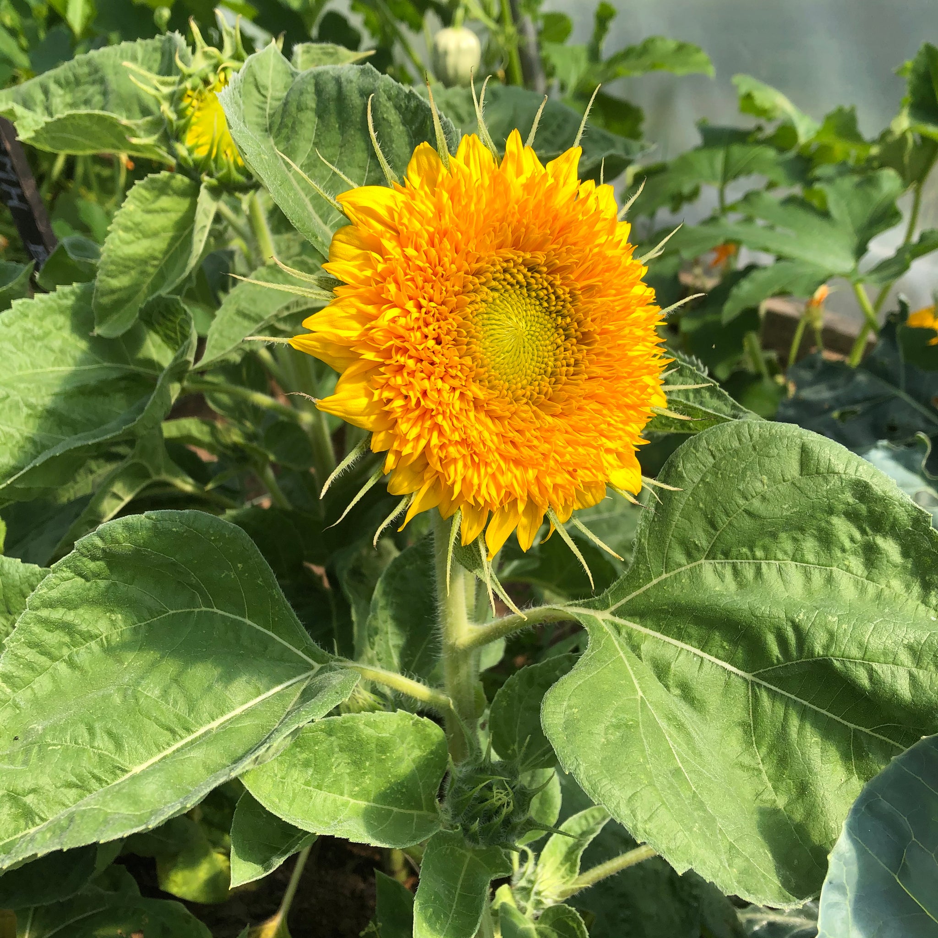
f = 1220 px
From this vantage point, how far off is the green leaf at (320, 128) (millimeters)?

About 487 mm

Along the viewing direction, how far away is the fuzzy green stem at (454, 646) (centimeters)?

About 51.9 cm

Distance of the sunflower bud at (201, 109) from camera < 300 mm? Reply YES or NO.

NO

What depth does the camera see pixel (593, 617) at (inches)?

About 19.5 in

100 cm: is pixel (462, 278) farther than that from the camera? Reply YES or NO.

NO

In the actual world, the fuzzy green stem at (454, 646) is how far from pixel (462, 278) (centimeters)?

About 16.6 cm

